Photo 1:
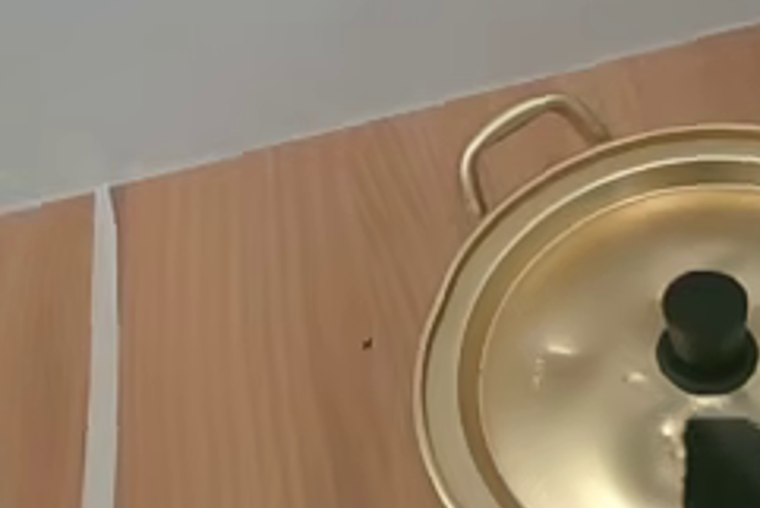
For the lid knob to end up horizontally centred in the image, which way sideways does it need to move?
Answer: left
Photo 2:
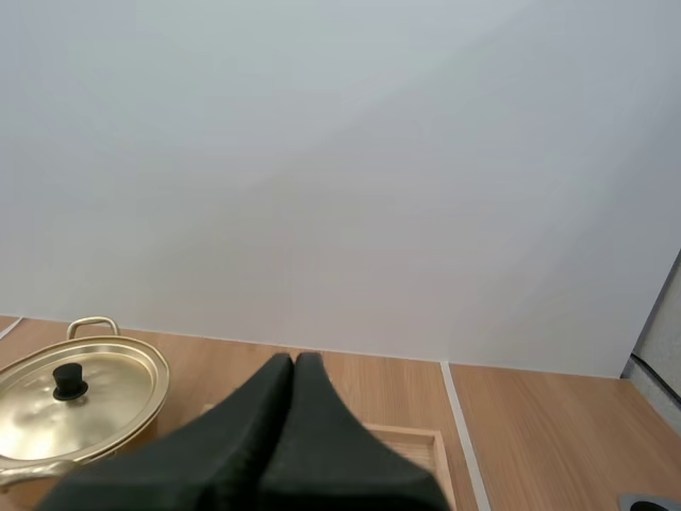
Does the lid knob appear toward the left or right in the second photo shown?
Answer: left
